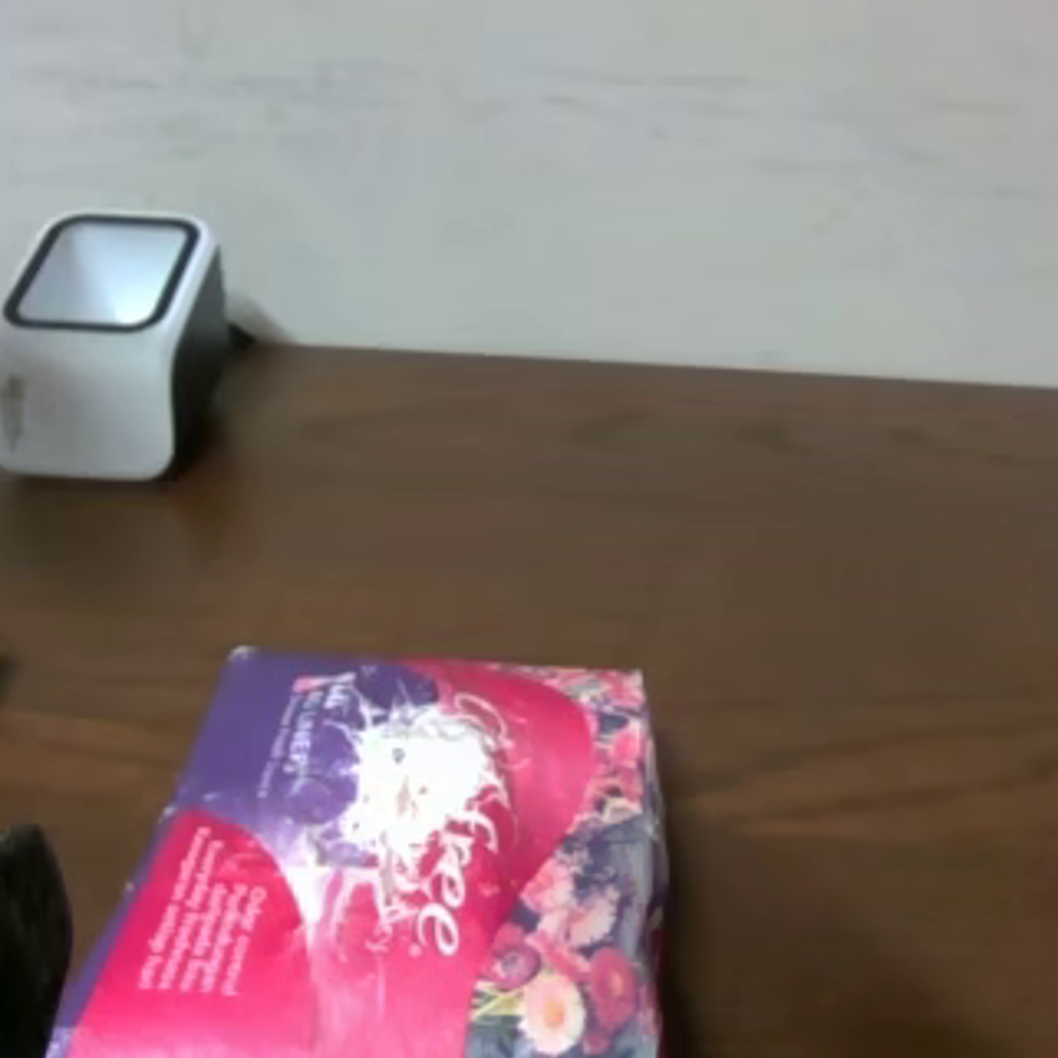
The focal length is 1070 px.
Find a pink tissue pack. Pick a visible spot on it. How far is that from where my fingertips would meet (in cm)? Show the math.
Where the fingertips would meet: pixel (578, 909), depth ≈ 9.5 cm
Pink tissue pack: pixel (380, 947), depth ≈ 21.3 cm
Ahead = object depth - fingertip depth = 21.3 - 9.5 = 11.8 cm
Right of the fingertips ≈ -4.0 cm
Down from the fingertips ≈ 5.1 cm
Straight-line distance = √(ahead² + right² + down²) = √(11.8² + (-4.0)² + 5.1²) = 13.5 cm
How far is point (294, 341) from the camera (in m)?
0.597
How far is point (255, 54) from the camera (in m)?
0.515
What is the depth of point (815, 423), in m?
0.556
